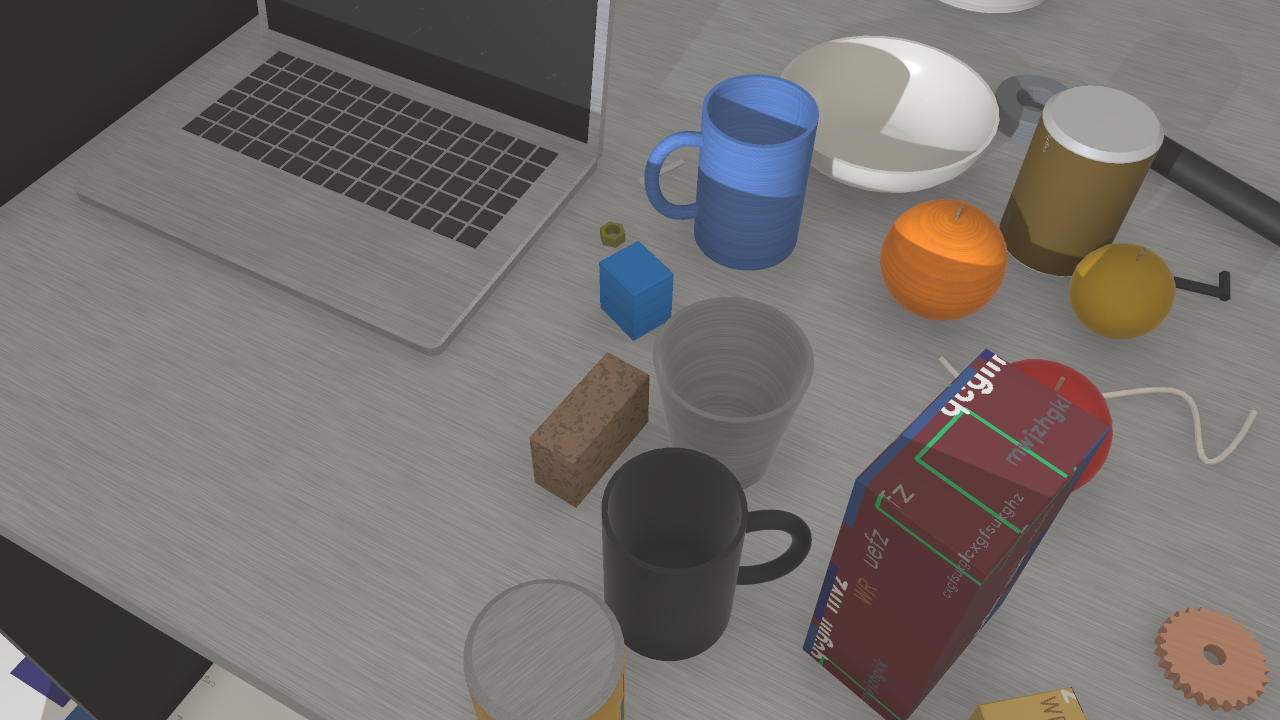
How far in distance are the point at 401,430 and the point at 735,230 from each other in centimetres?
25.2

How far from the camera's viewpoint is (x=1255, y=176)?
2.625 ft

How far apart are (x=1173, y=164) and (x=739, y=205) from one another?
1.118 feet

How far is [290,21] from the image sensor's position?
853 mm

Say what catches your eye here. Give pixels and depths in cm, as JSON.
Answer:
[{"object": "gear", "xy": [1204, 676], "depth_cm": 54.6}, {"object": "cup", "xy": [732, 380], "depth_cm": 63.7}]

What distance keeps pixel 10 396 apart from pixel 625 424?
384 millimetres

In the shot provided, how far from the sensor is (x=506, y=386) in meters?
0.669

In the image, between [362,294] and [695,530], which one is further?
[362,294]

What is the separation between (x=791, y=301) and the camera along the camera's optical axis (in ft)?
2.349

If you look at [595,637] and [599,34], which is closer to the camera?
[595,637]

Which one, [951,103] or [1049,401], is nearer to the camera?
[1049,401]

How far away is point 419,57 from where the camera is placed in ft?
2.662

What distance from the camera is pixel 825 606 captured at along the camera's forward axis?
1.687 ft

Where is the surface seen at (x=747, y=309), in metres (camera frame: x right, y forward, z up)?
(0.060, 0.599, 0.028)

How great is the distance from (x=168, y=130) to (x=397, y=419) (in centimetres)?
32.9

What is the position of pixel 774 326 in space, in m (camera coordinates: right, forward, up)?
(0.075, 0.597, 0.019)

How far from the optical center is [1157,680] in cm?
55.3

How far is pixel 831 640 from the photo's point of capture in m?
0.531
